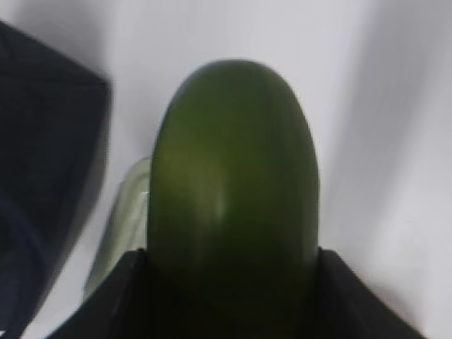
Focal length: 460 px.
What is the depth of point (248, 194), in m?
0.092
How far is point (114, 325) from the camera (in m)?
0.082
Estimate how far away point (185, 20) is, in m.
0.361
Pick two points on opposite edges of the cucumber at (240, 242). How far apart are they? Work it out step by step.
Real size: about 3.8 cm
Edge pixels: (147, 241), (316, 244)
Size in the image = sqrt((316 - 147)^2 + (244 - 241)^2) = 169 px
